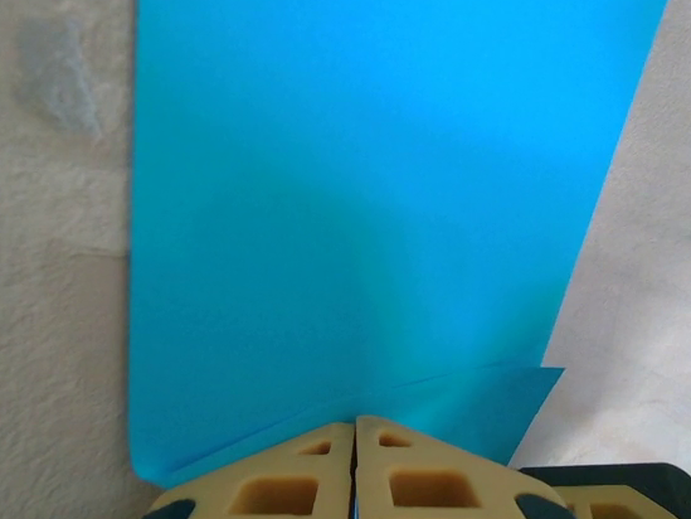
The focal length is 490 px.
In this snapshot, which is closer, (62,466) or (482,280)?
(62,466)

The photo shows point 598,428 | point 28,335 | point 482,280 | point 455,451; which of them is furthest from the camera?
point 598,428

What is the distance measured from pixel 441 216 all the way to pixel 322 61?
3.5cm

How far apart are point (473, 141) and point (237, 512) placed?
6.8 centimetres

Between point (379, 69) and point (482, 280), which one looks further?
point (482, 280)

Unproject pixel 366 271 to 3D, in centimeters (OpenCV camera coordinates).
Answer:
(0.4, 0.2, 8.1)

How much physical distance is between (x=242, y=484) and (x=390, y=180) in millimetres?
50

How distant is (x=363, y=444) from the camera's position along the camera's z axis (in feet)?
0.257

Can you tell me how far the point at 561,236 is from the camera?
113mm

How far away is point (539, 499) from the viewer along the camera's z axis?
6.2cm

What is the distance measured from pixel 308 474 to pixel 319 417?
0.015 metres

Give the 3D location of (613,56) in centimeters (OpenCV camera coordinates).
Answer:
(5.5, -4.2, 10.0)

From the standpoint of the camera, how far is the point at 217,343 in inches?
2.71

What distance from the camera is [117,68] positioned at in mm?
51

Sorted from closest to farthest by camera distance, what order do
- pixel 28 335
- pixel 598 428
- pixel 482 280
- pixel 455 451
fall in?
pixel 28 335 < pixel 455 451 < pixel 482 280 < pixel 598 428

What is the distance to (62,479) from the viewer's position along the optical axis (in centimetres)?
6.2

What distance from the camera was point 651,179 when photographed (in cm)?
13.2

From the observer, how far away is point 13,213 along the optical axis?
1.95 inches

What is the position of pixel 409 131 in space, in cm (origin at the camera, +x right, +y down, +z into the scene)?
(1.0, -2.0, 7.6)

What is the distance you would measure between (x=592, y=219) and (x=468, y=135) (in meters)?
0.056

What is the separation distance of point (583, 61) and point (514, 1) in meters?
0.025

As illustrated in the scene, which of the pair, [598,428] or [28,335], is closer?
[28,335]

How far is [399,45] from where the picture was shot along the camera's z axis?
2.72 inches
